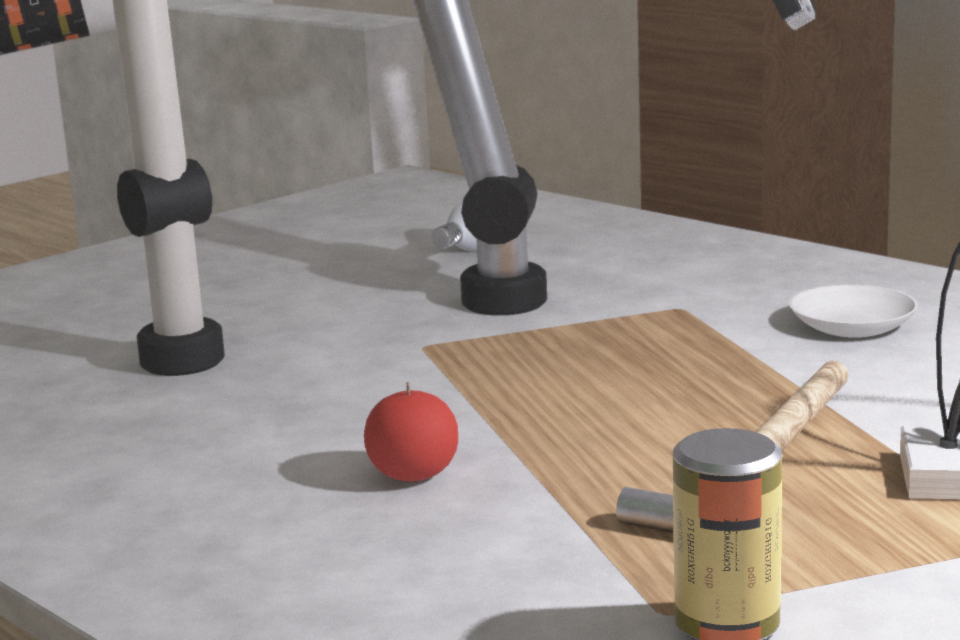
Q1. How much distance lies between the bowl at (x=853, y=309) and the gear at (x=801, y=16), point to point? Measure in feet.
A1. The distance is about 0.9 feet.

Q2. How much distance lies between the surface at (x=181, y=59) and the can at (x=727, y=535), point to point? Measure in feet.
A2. The distance is about 6.1 feet.

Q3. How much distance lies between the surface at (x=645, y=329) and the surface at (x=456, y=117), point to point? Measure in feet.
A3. The distance is about 0.9 feet.

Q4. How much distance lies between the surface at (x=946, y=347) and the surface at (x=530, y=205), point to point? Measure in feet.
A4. The distance is about 1.4 feet.

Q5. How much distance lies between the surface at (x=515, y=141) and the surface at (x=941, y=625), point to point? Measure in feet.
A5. The distance is about 15.2 feet.

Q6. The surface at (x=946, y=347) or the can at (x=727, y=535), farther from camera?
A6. The surface at (x=946, y=347) is further away.

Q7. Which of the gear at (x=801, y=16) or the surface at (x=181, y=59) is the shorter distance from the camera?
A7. The gear at (x=801, y=16) is in front.

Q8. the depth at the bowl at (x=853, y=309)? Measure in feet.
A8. Approximately 5.3 feet.

